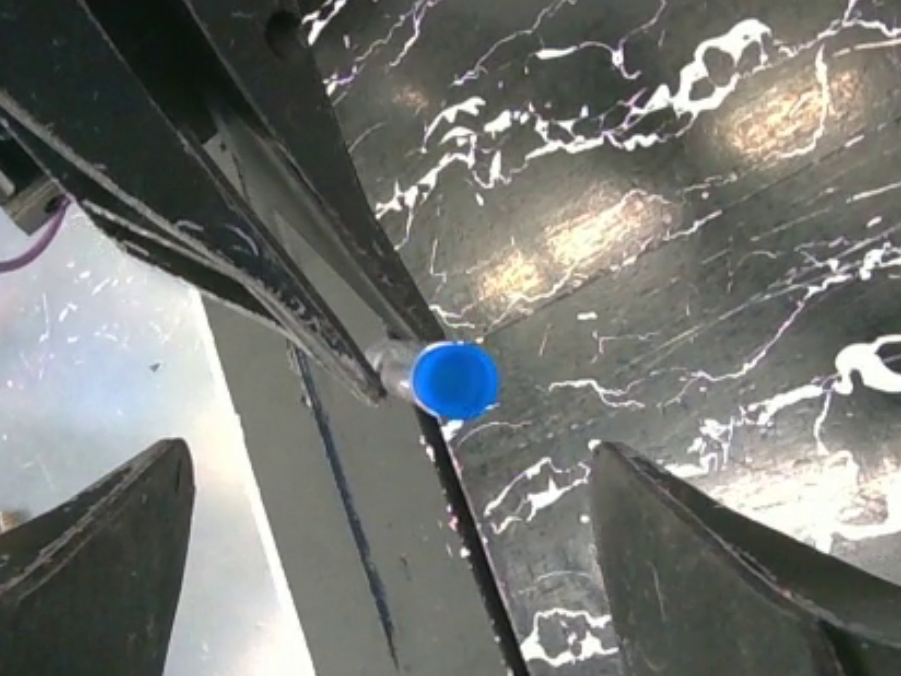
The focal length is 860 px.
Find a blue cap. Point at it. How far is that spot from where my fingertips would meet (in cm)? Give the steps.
Where the fingertips would meet: at (389, 458), depth ≈ 14.9 cm
Blue cap: at (451, 375), depth ≈ 14.0 cm
Ahead = object depth - fingertip depth = 14.0 - 14.9 = -0.9 cm
Right of the fingertips ≈ 1.0 cm
Down from the fingertips ≈ -1.5 cm
Straight-line distance = sqrt(ahead^2 + right^2 + down^2) = sqrt((-0.9)^2 + 1.0^2 + (-1.5)^2) = 2.0 cm
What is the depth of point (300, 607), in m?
0.463
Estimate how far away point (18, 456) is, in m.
0.646
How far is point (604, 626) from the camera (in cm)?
36.0
